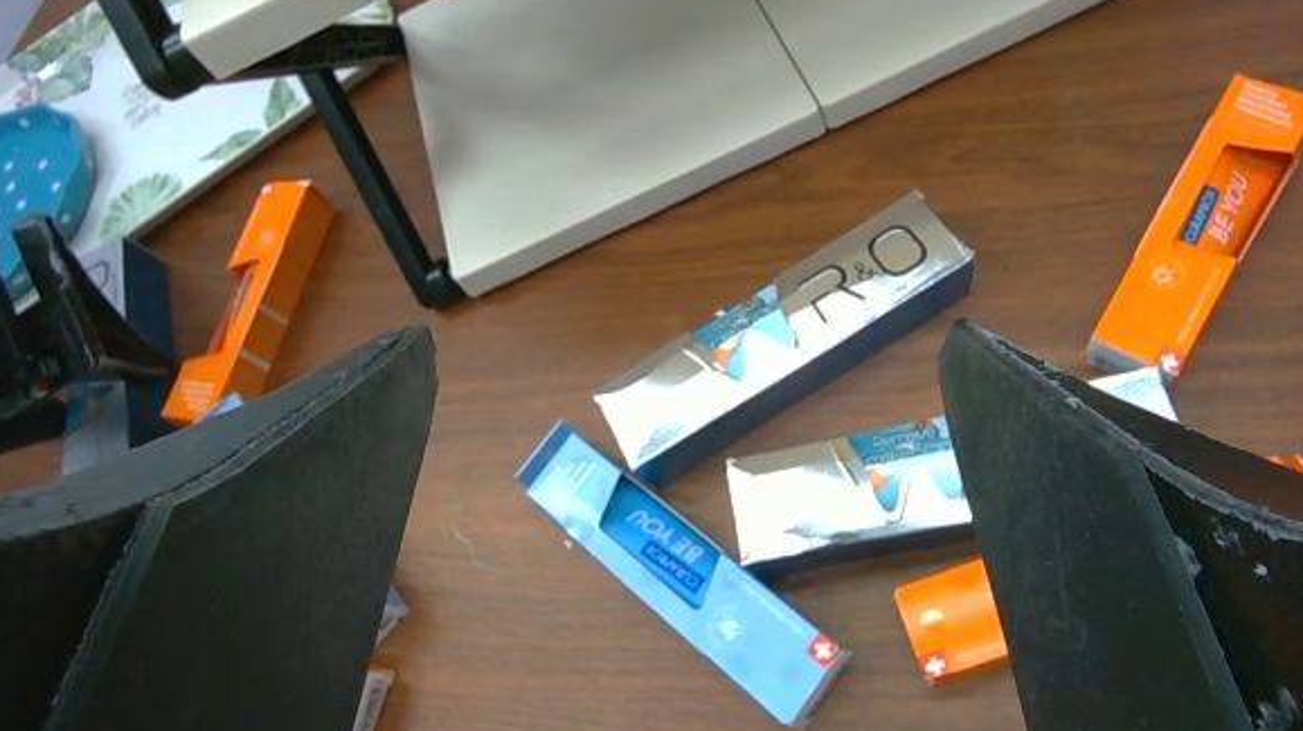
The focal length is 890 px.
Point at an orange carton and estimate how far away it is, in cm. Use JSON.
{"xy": [1243, 160], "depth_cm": 40.6}
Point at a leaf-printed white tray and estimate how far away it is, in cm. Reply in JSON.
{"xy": [158, 149], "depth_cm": 67.7}
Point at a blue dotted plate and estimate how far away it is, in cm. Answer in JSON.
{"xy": [32, 149], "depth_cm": 70.6}
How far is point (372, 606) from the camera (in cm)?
12.0
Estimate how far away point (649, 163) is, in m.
0.505
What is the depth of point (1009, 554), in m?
0.118
